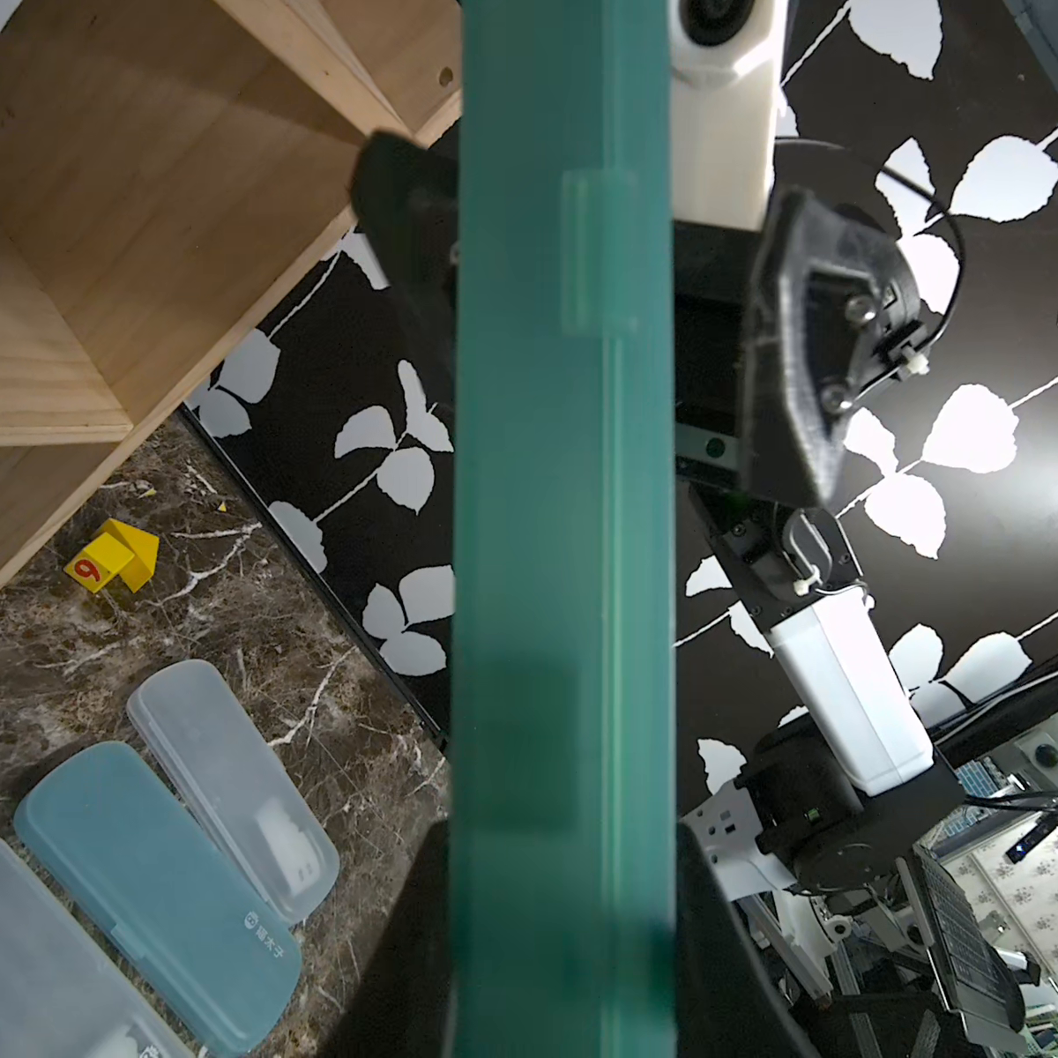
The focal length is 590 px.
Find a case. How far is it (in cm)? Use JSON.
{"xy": [117, 839], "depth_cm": 39.6}
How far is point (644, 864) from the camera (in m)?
0.07
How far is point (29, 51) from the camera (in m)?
0.32
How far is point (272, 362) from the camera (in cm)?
76.5
